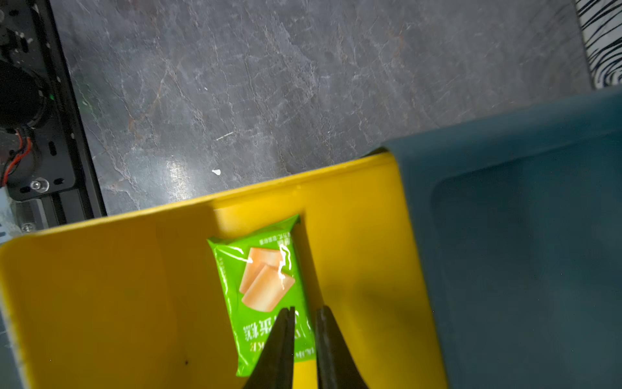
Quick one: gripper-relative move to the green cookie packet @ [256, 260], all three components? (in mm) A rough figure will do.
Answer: left by 26 millimeters, then up by 8 millimeters, then forward by 25 millimeters
